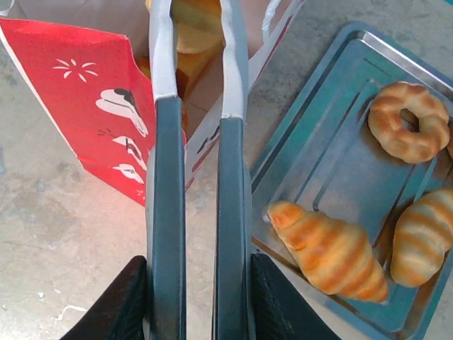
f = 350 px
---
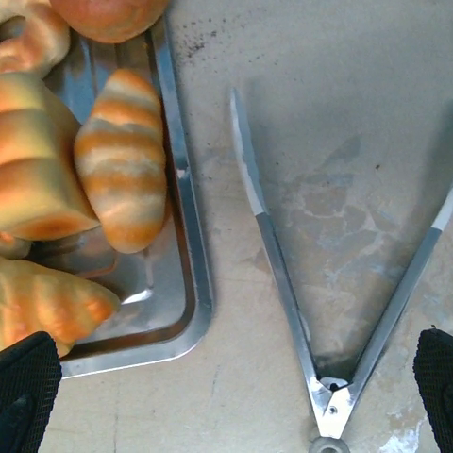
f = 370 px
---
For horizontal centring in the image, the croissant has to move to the right.
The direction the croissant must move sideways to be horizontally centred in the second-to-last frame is left.
